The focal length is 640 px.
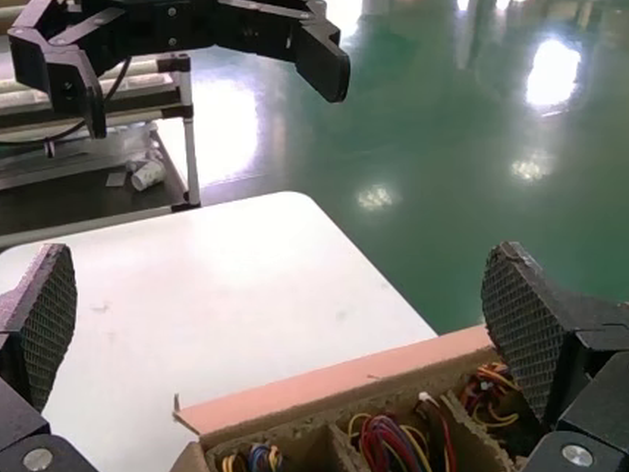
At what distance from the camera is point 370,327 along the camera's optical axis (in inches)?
36.17

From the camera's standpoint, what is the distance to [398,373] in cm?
47.9

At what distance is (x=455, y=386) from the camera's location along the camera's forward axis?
50.0 centimetres

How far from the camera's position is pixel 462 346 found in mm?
504

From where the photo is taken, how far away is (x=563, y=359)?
4.73 inches

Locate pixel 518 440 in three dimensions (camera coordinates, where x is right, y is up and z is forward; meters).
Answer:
(0.152, -0.155, 0.506)

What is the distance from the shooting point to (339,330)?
90.7cm

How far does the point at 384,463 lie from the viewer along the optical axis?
444 mm

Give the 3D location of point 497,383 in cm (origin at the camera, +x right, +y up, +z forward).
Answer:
(13.4, -10.9, 49.6)

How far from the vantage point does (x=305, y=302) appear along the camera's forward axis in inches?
37.60

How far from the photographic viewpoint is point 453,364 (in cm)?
49.3
